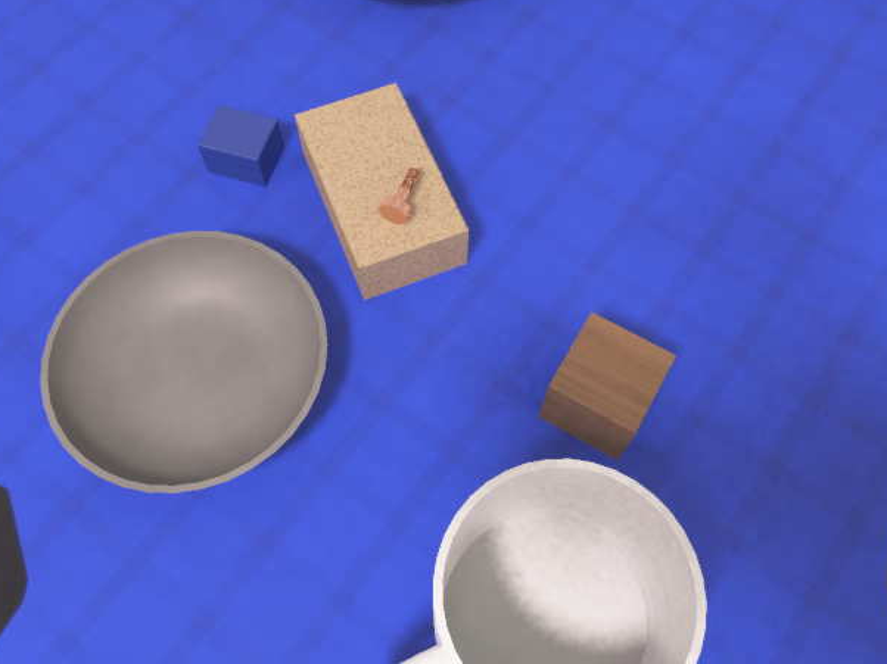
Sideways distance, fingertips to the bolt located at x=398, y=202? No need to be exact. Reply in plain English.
0.03 m left, more or less.
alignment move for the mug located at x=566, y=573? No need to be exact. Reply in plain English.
Adjust 0.04 m right and 0.16 m down.
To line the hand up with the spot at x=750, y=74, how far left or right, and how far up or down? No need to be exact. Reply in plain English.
Approximately 0.16 m right and 0.02 m up.
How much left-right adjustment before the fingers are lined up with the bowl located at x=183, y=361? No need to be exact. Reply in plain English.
For the bowl located at x=183, y=361: 0.13 m left.
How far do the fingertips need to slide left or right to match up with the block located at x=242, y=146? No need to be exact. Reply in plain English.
0.11 m left.
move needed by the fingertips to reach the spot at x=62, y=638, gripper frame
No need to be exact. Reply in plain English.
Shift 0.16 m left, 0.18 m down and 0.19 m forward.
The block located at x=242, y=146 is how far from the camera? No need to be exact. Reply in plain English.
0.42 m.
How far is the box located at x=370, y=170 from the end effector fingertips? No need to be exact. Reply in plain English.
Around 0.32 m to the box located at x=370, y=170.
